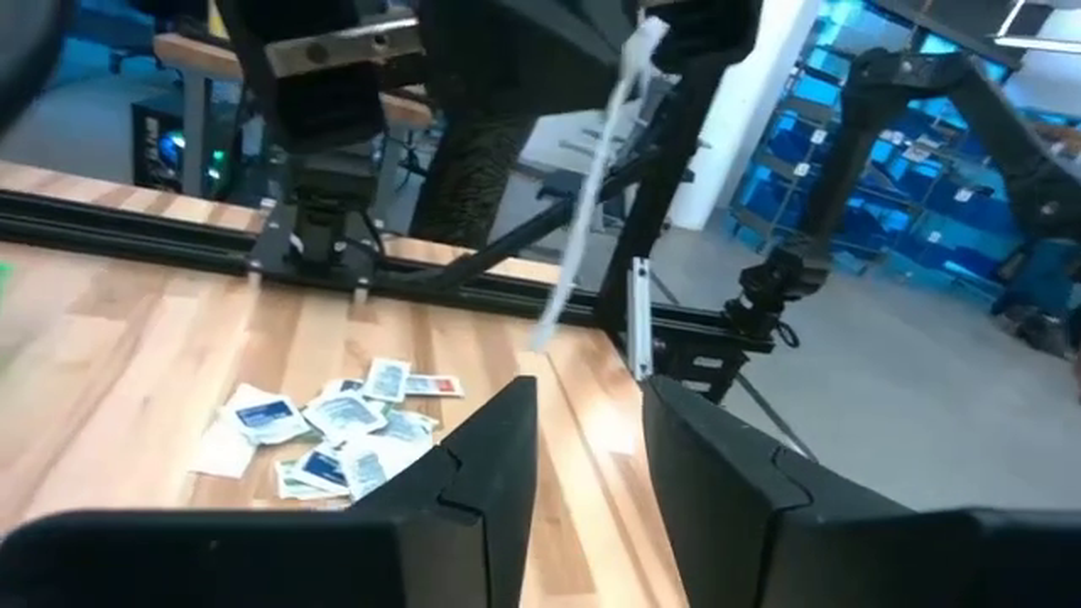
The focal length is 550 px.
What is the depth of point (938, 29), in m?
4.43
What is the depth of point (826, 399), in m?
2.67
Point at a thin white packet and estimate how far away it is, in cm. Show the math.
Pixel: (264, 414)
Edge pixels: (245, 436), (284, 396)
Size in the image = sqrt((284 - 245)^2 + (436 - 396)^2) = 56 px
Real size ≈ 4.3 cm
Depth = focal length * real size / size in the image = 550 * 4.3 / 56 = 42.2 cm
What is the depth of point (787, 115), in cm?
428.1
